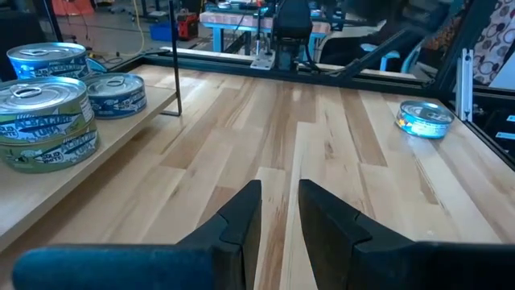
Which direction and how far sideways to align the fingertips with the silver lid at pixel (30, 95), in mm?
221mm left
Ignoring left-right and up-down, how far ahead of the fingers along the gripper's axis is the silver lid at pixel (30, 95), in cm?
14cm
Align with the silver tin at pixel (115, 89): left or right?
Left
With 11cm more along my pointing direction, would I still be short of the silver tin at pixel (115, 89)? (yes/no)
Yes
